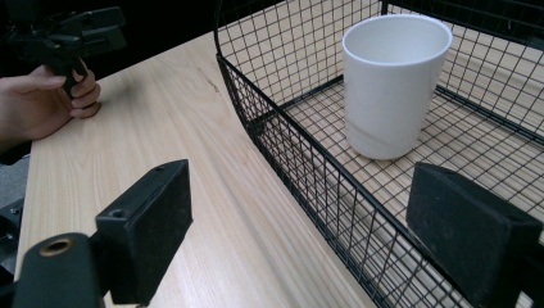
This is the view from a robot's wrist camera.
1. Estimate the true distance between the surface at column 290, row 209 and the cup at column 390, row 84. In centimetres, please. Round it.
13 cm
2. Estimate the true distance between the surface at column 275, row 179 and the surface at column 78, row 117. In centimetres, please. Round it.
32 cm
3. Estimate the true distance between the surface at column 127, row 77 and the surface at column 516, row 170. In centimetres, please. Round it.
53 cm
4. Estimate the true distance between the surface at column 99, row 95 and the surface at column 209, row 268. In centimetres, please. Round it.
37 cm
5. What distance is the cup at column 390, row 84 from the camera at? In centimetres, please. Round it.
19 cm
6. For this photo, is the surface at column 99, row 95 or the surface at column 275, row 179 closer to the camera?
the surface at column 275, row 179
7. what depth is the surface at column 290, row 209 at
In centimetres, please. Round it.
25 cm
